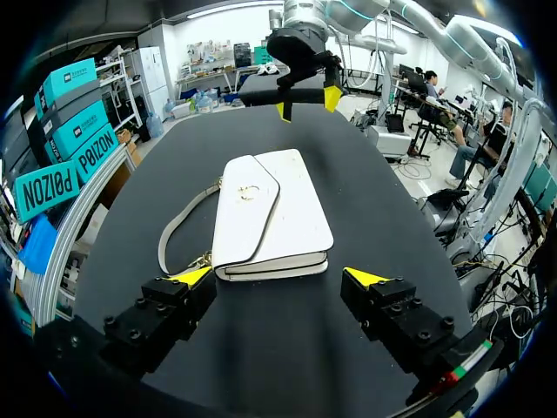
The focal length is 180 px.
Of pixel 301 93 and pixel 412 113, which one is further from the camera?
pixel 412 113

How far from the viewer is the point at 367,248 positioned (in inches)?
9.21

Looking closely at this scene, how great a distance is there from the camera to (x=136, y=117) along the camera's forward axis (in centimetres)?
247.0

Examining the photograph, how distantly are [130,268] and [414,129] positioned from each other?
12.350 ft

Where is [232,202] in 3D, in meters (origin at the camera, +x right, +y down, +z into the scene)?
(-0.059, -0.006, 0.234)

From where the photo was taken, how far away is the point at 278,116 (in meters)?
0.585

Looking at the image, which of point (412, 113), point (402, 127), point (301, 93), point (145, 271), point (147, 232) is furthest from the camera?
point (412, 113)

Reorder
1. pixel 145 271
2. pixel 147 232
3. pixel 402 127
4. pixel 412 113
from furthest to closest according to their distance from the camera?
pixel 412 113 > pixel 402 127 > pixel 147 232 > pixel 145 271

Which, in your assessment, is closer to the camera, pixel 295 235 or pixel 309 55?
pixel 295 235

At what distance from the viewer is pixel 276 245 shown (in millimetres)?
186

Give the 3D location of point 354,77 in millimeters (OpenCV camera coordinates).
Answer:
(2078, -3517, 3785)

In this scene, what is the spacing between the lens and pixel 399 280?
0.237 ft

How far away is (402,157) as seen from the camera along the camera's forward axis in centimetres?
162.9

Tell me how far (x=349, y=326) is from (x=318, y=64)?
0.385 metres

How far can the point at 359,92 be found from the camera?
4.059 metres

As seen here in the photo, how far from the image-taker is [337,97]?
23.8cm

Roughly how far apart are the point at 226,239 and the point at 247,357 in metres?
0.137

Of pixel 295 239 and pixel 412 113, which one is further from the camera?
pixel 412 113

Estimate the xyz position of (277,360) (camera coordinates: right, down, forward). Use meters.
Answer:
(-0.001, 0.163, 0.145)

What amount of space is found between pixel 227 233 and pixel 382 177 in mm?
321

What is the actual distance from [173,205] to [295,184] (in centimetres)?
23.3

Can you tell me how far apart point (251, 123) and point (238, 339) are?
577 millimetres

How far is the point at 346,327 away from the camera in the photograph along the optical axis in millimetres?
165
